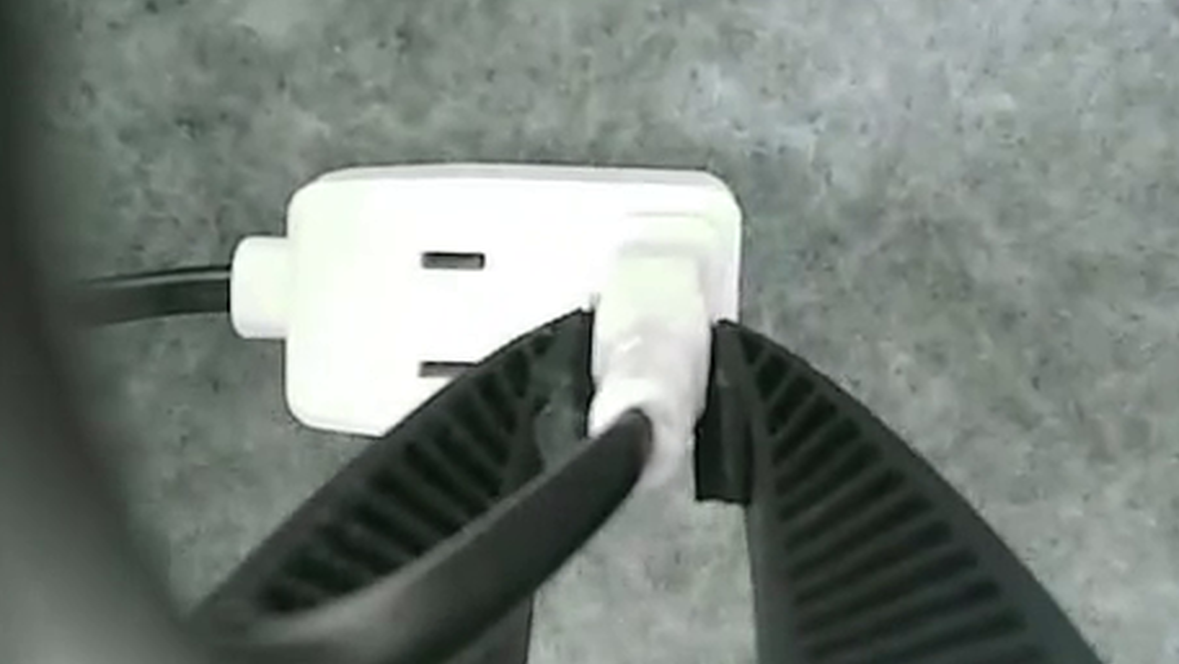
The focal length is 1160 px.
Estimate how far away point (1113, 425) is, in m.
0.148
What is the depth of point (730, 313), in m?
0.134
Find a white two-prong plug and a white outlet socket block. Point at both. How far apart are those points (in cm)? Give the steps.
White two-prong plug: pixel (655, 316), depth ≈ 11.7 cm
White outlet socket block: pixel (487, 293), depth ≈ 12.3 cm
Offset across the image ≈ 1.8 cm
Depth offset = 12.3 - 11.7 = 0.6 cm
Total distance = √(offset across the image² + depth offset²) = √(1.8² + 0.6²) = 1.9 cm
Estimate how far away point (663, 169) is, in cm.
12.7
